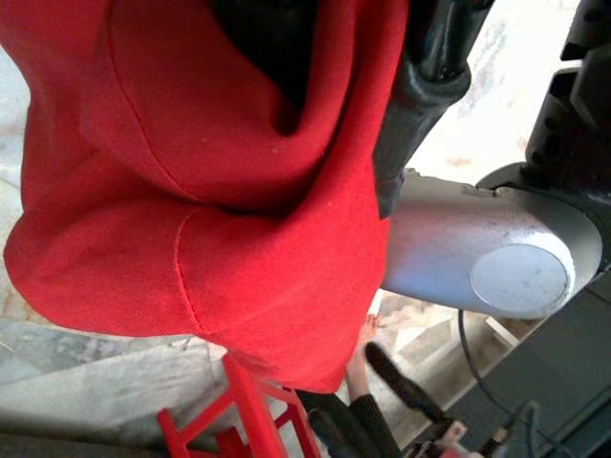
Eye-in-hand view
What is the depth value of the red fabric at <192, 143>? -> Roughly 6.0cm from the viewpoint.
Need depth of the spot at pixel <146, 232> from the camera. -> Estimated at 6.8cm.
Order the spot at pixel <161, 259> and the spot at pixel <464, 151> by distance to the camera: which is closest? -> The spot at pixel <161, 259> is nearer the lens.
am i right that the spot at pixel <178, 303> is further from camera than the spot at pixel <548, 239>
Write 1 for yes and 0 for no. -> 0
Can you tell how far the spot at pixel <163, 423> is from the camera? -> Somewhere near 110.8cm.
